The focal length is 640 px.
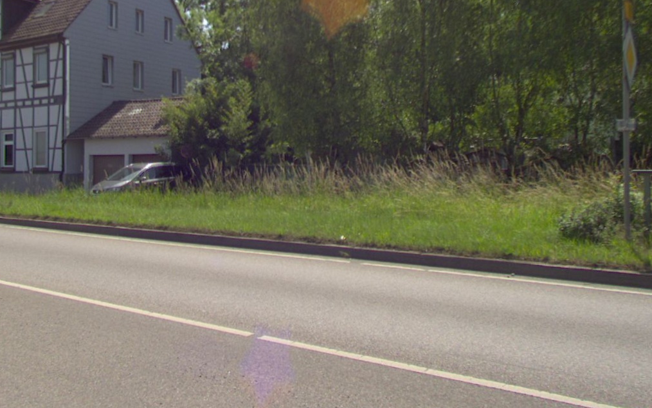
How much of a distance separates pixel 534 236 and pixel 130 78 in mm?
30139

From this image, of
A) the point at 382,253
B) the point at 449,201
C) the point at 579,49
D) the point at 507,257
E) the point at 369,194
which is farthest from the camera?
the point at 579,49

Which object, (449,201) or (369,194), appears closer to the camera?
(449,201)

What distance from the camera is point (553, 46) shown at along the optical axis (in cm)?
1769

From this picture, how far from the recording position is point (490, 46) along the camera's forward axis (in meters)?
20.8

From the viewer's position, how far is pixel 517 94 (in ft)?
66.1

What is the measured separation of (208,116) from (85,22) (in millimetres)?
10280

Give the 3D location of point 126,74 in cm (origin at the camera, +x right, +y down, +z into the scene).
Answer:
(-1121, -705, 3468)

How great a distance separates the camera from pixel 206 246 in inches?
417

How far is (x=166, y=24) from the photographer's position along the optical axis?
125 feet

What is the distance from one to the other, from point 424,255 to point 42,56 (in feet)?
98.6

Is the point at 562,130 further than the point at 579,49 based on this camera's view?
Yes

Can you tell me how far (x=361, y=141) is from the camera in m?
22.6

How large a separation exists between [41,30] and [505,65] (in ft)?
80.3

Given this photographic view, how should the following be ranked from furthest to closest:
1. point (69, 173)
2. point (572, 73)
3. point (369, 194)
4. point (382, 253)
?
point (69, 173) → point (572, 73) → point (369, 194) → point (382, 253)

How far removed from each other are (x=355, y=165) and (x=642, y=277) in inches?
580

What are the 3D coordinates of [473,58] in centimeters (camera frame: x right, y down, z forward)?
(403, -392, 1835)

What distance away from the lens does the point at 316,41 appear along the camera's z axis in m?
20.2

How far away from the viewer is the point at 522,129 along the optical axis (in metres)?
20.3

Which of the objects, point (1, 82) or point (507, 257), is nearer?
point (507, 257)

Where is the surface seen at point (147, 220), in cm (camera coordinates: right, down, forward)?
(-342, 32, 1202)

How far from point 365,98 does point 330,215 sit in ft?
27.9

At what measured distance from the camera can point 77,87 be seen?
31.4 metres
